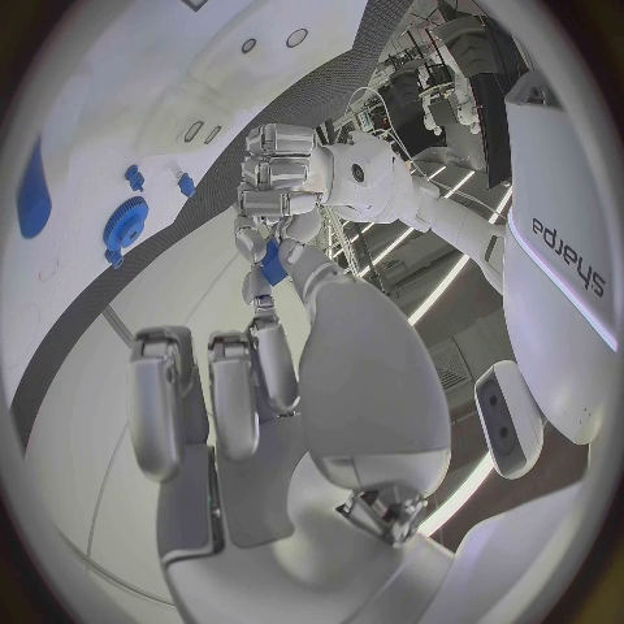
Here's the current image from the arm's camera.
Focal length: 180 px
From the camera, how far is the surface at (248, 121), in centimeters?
19.0 centimeters.
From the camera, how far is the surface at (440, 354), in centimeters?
218.6 centimeters.
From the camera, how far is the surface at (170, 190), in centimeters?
18.1 centimeters.
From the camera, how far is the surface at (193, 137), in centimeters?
12.3 centimeters.
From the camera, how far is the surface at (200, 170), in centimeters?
21.1 centimeters.
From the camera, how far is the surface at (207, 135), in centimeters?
14.0 centimeters.
